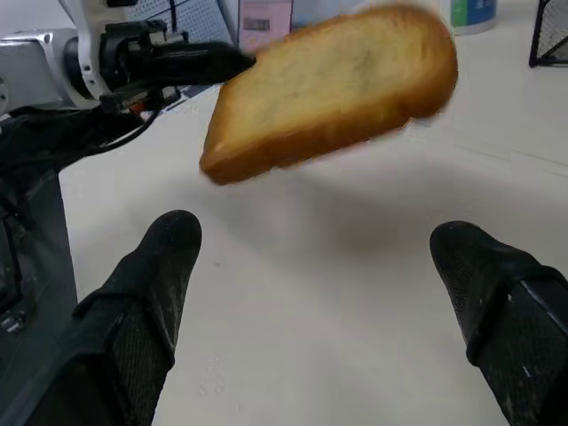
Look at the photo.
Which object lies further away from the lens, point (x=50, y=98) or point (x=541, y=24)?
Between point (x=50, y=98) and point (x=541, y=24), the greater distance from the camera belongs to point (x=541, y=24).
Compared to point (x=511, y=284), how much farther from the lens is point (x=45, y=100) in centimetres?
Seen from the camera, point (x=45, y=100) lies further off than point (x=511, y=284) by about 20.0 centimeters.
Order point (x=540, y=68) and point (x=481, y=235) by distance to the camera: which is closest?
Checking point (x=540, y=68) against point (x=481, y=235), the one with less depth is point (x=481, y=235).
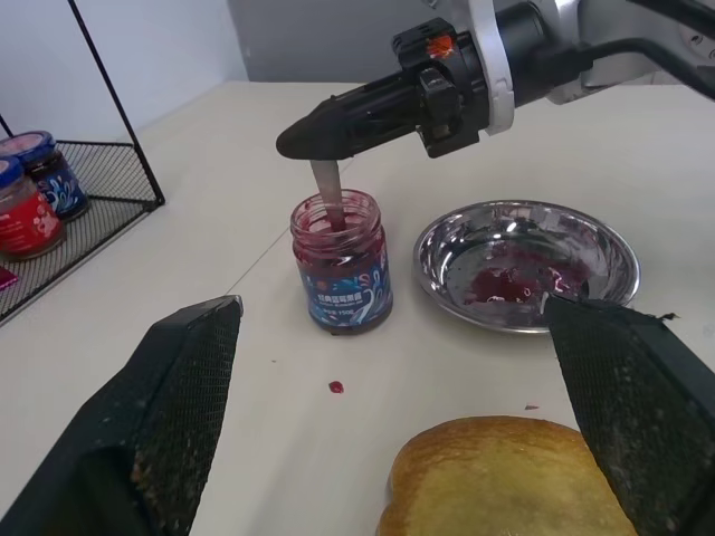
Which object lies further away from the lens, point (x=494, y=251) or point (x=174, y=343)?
Between point (x=494, y=251) and point (x=174, y=343), the greater distance from the camera belongs to point (x=494, y=251).
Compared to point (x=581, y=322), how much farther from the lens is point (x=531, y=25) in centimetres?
Seen from the camera, point (x=531, y=25) lies further off than point (x=581, y=322) by about 11.7 centimeters.
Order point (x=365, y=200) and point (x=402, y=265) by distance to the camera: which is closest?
Checking point (x=365, y=200) against point (x=402, y=265), the one with less depth is point (x=365, y=200).
